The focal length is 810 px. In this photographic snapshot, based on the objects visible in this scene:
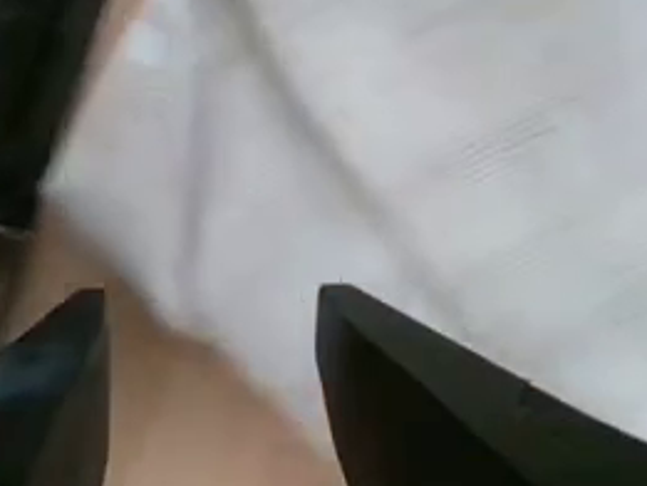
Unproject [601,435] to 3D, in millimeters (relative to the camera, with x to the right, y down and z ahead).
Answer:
(22, 16, 74)

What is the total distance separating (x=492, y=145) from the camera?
0.189m

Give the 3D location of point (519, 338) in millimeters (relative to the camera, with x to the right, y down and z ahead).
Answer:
(41, 20, 190)

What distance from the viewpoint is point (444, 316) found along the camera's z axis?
187 mm

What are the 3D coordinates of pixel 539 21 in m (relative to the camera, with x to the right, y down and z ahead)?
(0.047, -0.050, 0.191)

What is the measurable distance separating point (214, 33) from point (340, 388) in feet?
0.344

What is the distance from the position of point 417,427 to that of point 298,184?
10.6 centimetres

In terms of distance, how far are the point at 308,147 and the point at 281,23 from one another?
0.029m

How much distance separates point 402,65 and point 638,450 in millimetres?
127

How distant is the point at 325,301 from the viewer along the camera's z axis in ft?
0.347

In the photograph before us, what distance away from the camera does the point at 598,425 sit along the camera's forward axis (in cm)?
7.5

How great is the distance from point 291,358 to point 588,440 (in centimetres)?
11.3

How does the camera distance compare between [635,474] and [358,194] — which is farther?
[358,194]

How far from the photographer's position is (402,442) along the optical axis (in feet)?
0.279

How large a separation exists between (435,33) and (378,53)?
13mm

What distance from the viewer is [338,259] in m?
0.183

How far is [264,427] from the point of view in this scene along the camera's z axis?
180 millimetres

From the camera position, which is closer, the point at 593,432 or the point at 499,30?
the point at 593,432

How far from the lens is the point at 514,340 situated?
0.189 meters

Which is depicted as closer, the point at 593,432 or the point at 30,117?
the point at 593,432

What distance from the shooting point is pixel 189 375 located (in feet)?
0.582
